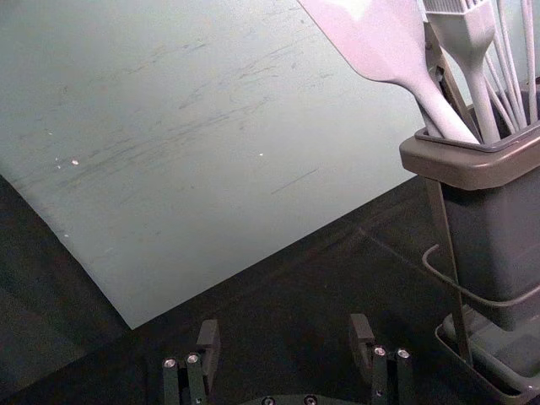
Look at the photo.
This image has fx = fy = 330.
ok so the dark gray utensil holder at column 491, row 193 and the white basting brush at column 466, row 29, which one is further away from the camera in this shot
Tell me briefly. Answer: I'd go with the dark gray utensil holder.
